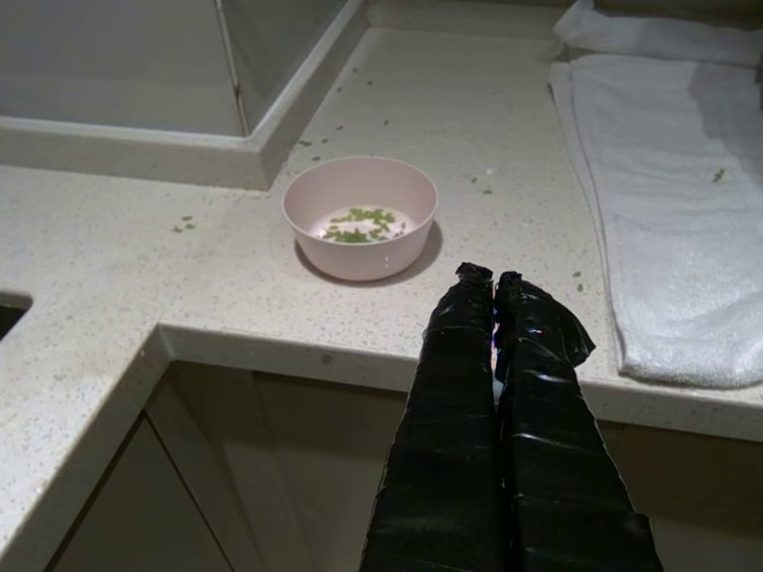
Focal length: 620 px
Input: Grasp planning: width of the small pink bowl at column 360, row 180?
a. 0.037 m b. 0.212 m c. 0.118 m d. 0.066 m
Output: c
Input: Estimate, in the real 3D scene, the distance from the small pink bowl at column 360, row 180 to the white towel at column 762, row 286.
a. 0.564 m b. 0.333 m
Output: b
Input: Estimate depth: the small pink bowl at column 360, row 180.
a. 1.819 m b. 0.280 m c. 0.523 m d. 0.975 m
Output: c
